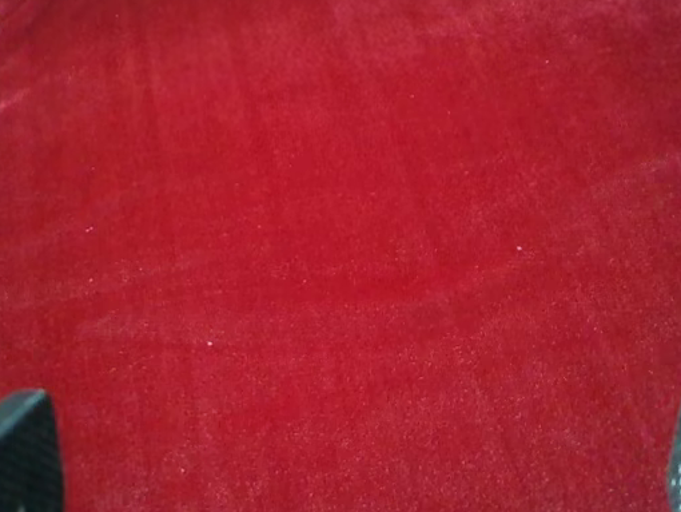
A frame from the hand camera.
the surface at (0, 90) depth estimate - 0.54 m
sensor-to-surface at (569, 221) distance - 0.43 m
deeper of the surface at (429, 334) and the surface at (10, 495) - the surface at (429, 334)
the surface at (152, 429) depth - 0.39 m
